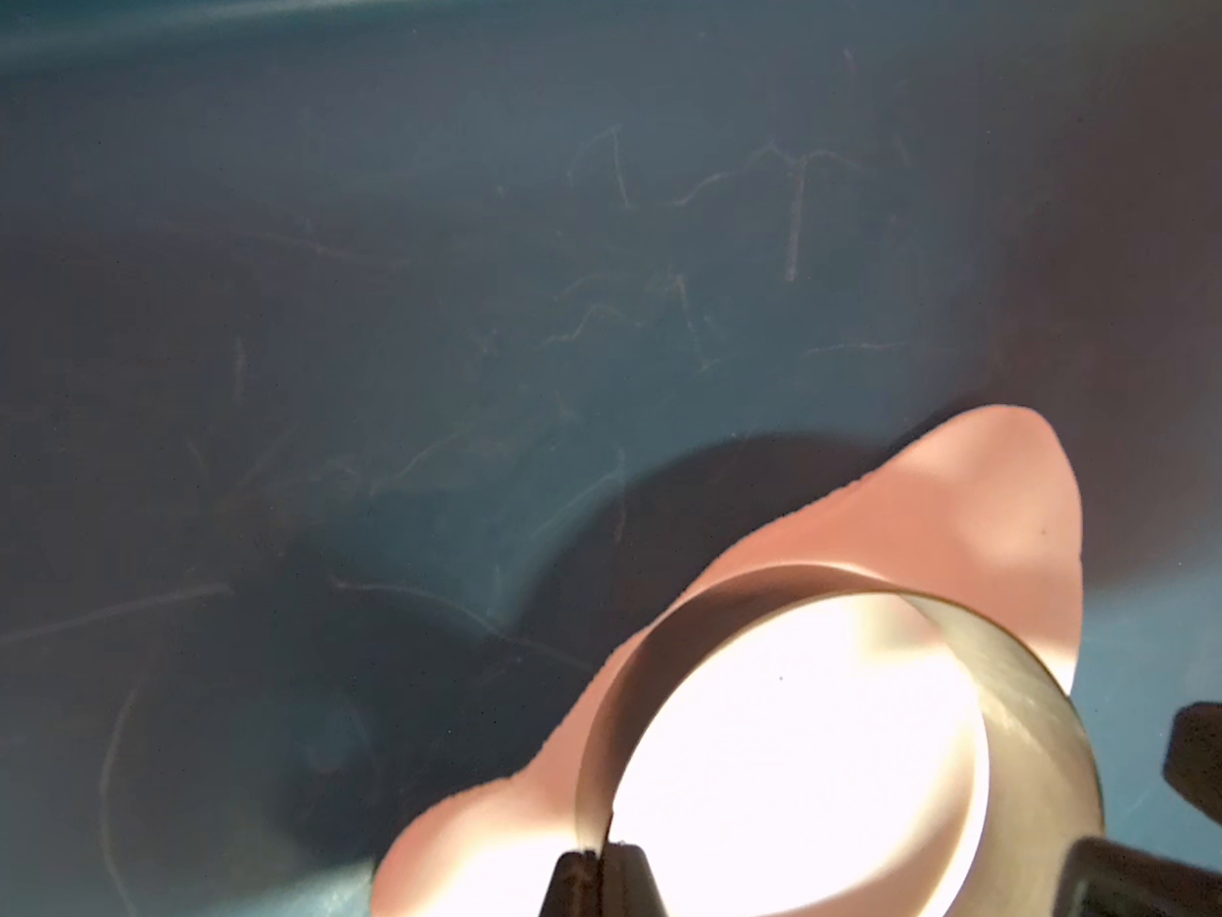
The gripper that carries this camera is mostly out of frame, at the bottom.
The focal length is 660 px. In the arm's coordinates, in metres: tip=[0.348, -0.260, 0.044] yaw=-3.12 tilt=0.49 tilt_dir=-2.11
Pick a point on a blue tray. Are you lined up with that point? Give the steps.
Blue tray: at (270, 300)
Going straight down, the gripper lands at: (570, 807)
Gap right in the picture ≈ -0.045 m
Gap up in the picture ≈ 0.080 m
Picture right, in the arm's axes = (cos(yaw), sin(yaw)) = (cos(-3.12), sin(-3.12)) = (-1.000, -0.022)
Picture up, in the arm's axes = (-sin(yaw), cos(yaw)) = (0.022, -1.000)
Move = gap right · picture right + gap up · picture up = -0.045 · (-1.000, -0.022) + 0.080 · (0.022, -1.000) = (0.047, -0.079) m
New position = tip + move = (0.348, -0.260) + (0.047, -0.079) = (0.395, -0.339) m
Length of the move = √(0.047² + (-0.079)²) = 0.092 m
Lined up (within 0.02 m)? 0.092 ≥ 0.02, so no
